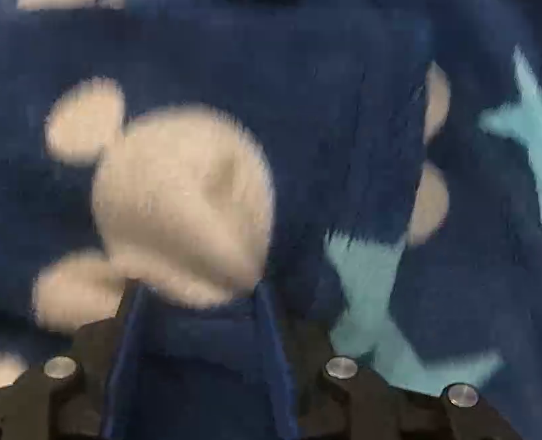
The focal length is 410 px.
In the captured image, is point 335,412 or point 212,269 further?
point 212,269

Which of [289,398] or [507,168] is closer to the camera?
[289,398]

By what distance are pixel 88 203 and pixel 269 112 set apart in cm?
6.5

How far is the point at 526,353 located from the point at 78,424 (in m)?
0.110

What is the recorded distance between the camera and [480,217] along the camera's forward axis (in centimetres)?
11.4

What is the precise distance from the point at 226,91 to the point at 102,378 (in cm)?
9.5

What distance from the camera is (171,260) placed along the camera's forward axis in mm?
118

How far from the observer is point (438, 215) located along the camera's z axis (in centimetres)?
11.9

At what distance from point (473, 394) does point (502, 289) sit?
0.040 m

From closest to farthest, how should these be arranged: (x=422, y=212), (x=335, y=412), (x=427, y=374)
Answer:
(x=335, y=412) → (x=427, y=374) → (x=422, y=212)

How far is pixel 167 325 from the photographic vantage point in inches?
4.38

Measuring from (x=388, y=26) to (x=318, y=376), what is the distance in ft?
0.415

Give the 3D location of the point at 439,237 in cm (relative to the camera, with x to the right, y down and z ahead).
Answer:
(5.1, 0.6, 11.6)

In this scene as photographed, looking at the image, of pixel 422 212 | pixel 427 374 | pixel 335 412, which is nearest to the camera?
pixel 335 412

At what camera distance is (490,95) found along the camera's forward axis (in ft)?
0.422

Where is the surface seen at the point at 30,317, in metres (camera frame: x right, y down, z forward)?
(-0.075, 0.033, 0.112)

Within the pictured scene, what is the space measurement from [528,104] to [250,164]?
0.344 ft

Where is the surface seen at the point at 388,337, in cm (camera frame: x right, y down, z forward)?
(3.3, 3.2, 10.8)

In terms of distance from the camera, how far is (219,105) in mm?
128

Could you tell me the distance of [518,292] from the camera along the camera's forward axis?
101mm

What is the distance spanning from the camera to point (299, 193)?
119 mm

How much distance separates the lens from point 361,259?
4.56 inches

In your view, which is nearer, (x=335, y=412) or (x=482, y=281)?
(x=335, y=412)
